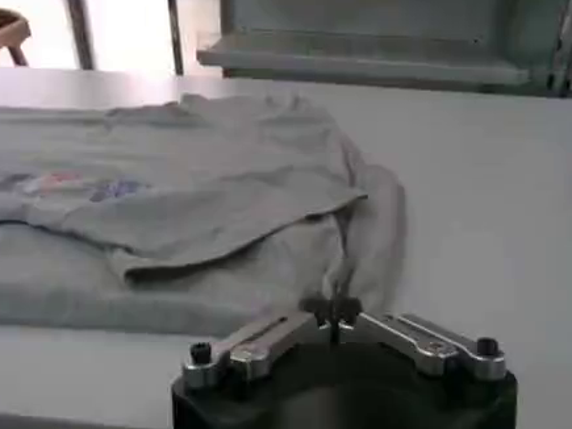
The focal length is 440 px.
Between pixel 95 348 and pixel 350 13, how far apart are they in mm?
1465

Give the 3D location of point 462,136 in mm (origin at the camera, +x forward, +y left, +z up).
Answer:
(476, -199, 88)

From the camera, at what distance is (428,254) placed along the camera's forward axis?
27.8 centimetres

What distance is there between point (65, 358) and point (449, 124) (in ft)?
1.513

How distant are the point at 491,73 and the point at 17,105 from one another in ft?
3.536

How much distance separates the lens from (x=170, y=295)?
9.47 inches

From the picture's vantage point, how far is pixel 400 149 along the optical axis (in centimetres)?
43.7

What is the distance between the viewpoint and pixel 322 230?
0.292 m

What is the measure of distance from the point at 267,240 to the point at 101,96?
41.7 centimetres

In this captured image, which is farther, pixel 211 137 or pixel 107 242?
pixel 211 137

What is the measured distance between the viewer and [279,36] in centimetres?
140.5

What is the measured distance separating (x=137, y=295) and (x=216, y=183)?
0.415ft

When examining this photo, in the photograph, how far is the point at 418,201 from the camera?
1.116ft

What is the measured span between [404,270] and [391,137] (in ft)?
0.788

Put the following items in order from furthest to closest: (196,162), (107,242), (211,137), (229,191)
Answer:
(211,137) > (196,162) > (229,191) > (107,242)

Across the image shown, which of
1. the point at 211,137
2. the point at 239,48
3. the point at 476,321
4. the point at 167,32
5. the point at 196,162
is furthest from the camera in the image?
the point at 167,32

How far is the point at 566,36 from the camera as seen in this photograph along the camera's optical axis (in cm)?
96.2

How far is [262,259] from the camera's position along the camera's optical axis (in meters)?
0.270

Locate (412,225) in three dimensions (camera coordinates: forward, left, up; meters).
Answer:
(0.310, -0.092, -0.008)

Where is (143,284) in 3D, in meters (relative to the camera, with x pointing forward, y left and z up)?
(0.252, 0.079, -0.040)

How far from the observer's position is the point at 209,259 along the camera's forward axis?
267 millimetres

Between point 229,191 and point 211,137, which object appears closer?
point 229,191
